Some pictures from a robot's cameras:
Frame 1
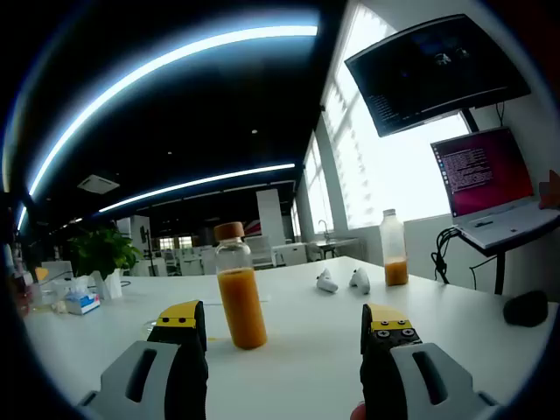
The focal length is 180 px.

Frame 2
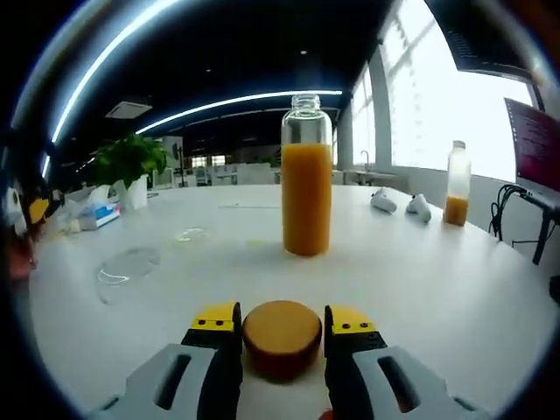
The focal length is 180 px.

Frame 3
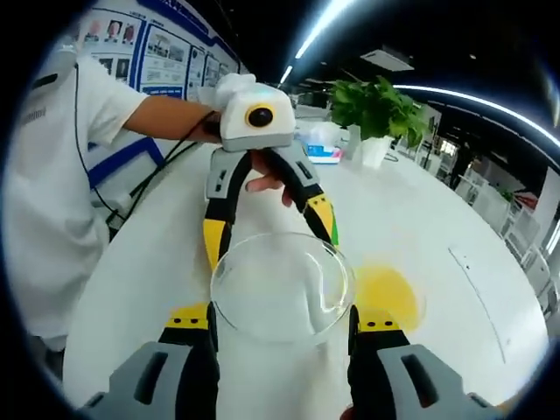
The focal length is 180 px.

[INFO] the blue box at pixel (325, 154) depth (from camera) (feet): 1.6
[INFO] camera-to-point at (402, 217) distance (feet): 1.1
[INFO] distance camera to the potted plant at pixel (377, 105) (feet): 1.4
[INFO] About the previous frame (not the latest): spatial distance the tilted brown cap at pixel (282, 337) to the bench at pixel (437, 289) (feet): 0.6
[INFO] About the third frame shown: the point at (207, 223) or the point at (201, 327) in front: point at (201, 327)
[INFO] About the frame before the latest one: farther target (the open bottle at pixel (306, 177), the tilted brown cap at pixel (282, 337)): open bottle
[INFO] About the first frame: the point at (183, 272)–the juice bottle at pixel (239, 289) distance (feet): 15.2
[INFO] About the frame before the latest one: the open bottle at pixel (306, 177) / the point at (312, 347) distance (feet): 0.6
